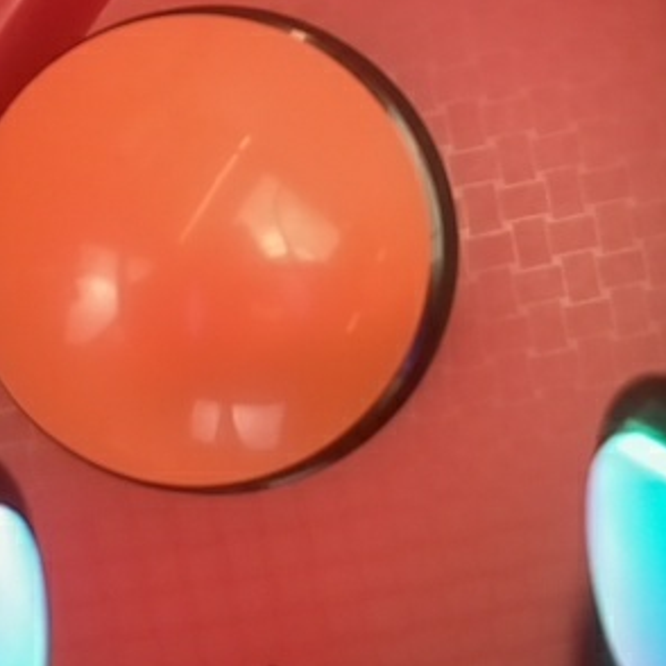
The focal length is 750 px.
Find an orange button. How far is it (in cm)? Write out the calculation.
Position in the image: (205, 243)
Edge pixels: (208, 7), (208, 490)
Apparent size = 490 - 7 = 483 px
True size ≈ 7.0 cm
Depth = focal length · true size / apparent size = 750 · 7.0 / 483 = 10.9 cm
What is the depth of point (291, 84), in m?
0.108
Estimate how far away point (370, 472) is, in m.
0.139
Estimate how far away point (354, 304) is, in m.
0.106
